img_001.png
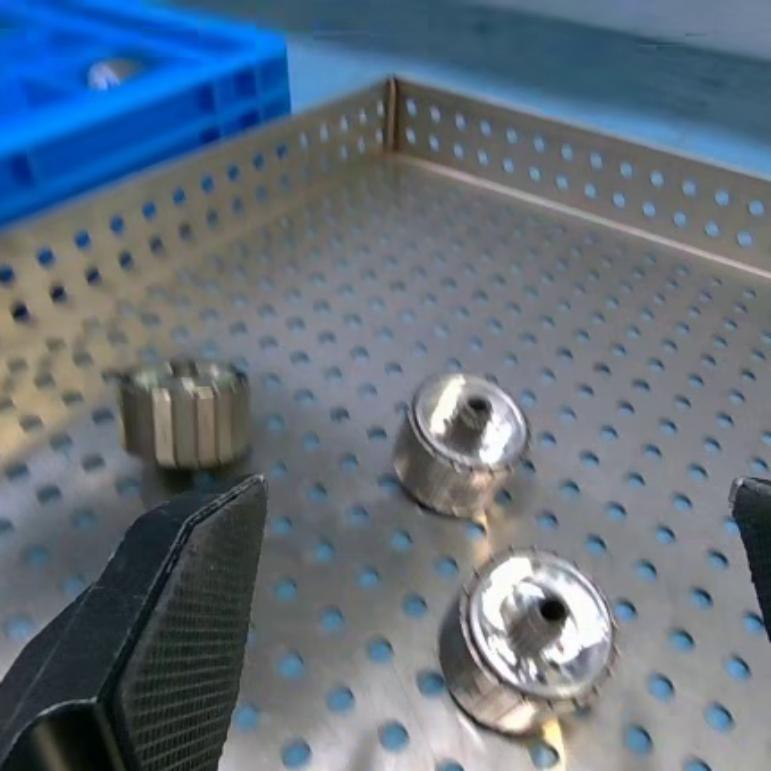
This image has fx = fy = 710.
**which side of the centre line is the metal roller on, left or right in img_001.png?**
Left

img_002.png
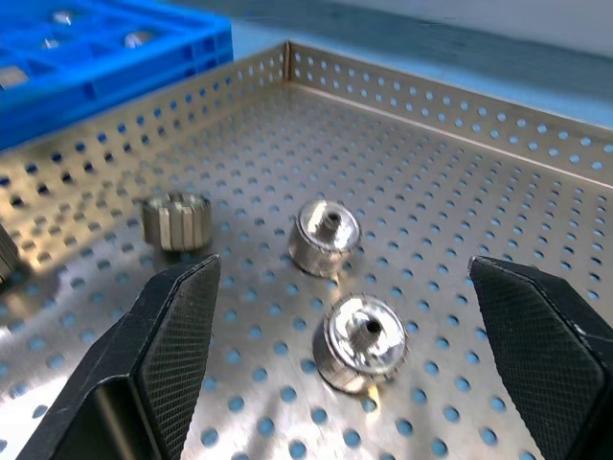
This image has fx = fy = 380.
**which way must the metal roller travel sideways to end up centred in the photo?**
Right

